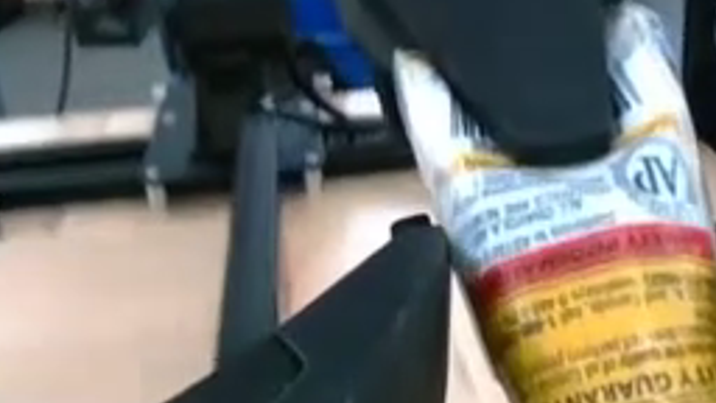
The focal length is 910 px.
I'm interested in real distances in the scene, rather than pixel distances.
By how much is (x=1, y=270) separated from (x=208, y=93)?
39.0cm

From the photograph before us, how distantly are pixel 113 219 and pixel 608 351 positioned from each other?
1.902 feet

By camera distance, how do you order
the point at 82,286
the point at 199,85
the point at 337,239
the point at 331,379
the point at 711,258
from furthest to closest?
1. the point at 199,85
2. the point at 337,239
3. the point at 82,286
4. the point at 711,258
5. the point at 331,379

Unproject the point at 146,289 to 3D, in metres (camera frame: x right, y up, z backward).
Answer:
(-0.058, -0.024, -0.270)

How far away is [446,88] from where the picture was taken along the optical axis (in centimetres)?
11.4

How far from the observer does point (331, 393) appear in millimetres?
69

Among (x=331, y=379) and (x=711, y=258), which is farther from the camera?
(x=711, y=258)

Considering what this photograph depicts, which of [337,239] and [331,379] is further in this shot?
[337,239]

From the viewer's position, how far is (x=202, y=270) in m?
0.278

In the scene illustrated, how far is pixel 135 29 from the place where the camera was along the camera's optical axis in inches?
79.06

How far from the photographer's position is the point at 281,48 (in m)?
0.652

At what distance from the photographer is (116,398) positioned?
22.6cm

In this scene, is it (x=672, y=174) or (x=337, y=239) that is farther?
(x=337, y=239)

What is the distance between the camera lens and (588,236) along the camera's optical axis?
99 millimetres

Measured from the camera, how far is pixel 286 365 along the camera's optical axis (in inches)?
2.89

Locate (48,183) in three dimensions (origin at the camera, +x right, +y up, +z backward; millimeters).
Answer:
(-210, 14, -669)

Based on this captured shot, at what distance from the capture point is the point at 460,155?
11.0 cm

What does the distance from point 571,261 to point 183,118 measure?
2.126 ft

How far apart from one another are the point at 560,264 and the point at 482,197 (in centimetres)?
1.3

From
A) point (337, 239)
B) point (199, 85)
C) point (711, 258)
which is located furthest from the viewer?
point (199, 85)

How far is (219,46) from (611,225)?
1.857 feet

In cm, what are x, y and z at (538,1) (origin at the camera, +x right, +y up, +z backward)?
(2.3, 2.5, -11.1)

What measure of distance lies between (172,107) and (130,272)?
1.577 feet
